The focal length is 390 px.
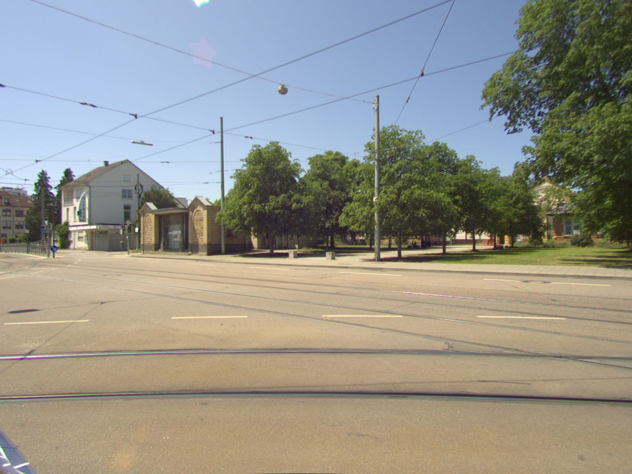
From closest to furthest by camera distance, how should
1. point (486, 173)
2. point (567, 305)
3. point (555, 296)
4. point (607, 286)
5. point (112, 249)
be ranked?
point (567, 305), point (555, 296), point (607, 286), point (486, 173), point (112, 249)

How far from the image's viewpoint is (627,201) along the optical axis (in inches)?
1002

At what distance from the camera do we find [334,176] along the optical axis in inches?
1563

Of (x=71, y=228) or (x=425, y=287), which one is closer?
(x=425, y=287)

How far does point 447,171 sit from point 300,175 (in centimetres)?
1186

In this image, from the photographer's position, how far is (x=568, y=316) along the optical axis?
8.03 meters

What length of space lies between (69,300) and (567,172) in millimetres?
18668

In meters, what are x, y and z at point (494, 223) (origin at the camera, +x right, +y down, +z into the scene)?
(17.29, -1.28, 38.85)

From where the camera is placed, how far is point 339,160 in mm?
49437

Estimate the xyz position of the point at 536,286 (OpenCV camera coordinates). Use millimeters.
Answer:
(7219, 1572, 13206)

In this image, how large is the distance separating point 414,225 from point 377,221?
90.7 inches

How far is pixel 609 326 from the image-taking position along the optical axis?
7.14 meters

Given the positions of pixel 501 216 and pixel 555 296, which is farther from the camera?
pixel 501 216

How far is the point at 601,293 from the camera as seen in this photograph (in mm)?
11010

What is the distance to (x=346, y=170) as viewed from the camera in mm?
47065

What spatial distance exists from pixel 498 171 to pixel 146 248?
40949 mm

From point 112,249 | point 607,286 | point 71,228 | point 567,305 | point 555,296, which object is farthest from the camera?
point 71,228

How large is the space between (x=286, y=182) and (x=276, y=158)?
6.91ft

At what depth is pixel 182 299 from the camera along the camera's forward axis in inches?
421

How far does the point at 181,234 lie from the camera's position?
1499 inches

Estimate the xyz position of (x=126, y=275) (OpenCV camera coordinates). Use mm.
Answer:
(-9247, 1837, 18898)

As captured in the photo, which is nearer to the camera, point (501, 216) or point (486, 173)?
point (486, 173)

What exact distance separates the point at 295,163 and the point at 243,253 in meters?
11.5
